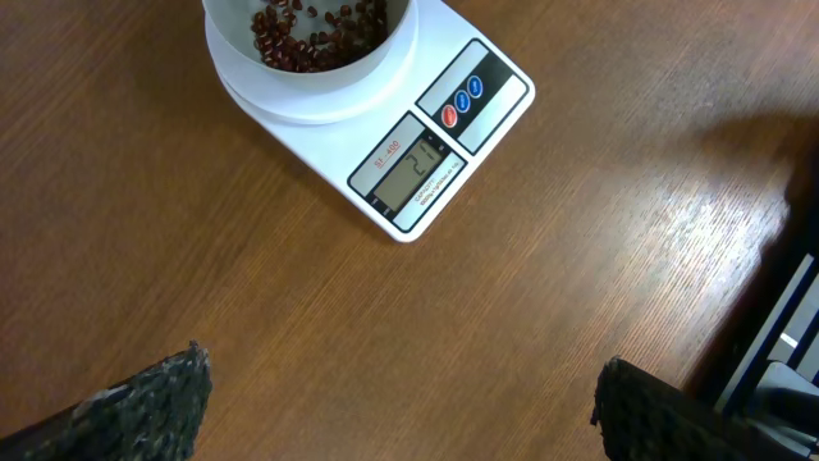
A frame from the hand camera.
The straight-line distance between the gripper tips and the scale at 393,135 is 21.7 centimeters.
